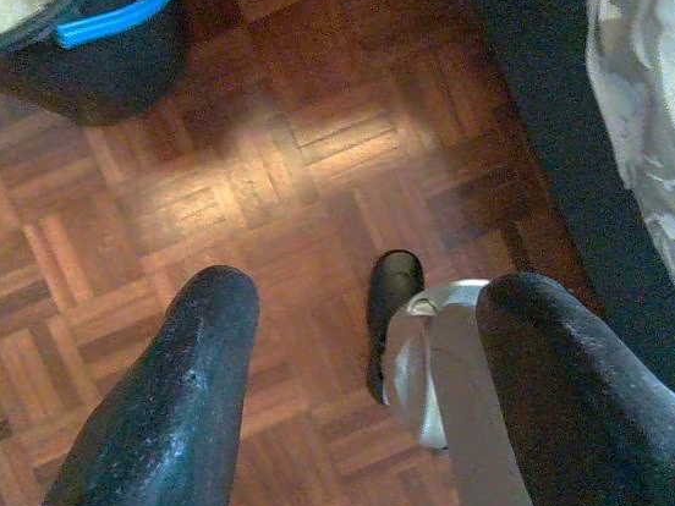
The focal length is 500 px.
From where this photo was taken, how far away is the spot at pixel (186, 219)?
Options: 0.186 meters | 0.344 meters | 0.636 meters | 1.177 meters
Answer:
0.636 meters
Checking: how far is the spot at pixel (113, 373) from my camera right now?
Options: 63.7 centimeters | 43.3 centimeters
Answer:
63.7 centimeters
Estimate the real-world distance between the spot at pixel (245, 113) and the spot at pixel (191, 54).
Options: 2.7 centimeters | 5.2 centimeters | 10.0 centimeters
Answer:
10.0 centimeters
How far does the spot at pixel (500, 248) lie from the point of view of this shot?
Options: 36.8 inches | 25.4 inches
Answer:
25.4 inches
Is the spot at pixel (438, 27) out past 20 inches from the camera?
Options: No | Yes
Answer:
Yes
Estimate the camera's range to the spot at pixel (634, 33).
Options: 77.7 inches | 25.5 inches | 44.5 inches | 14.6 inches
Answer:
14.6 inches
